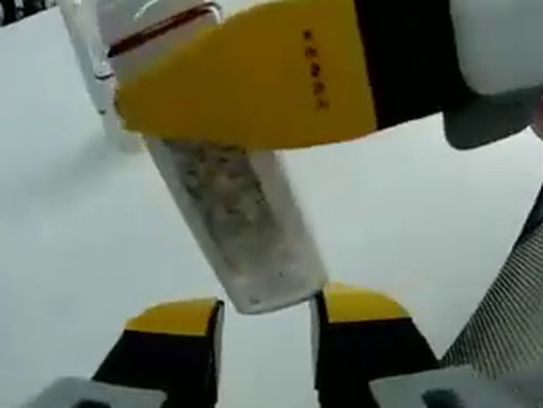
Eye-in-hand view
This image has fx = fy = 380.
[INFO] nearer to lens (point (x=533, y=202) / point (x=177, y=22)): point (x=177, y=22)
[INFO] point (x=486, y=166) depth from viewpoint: 29.6 cm
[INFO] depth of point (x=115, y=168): 32.7 cm
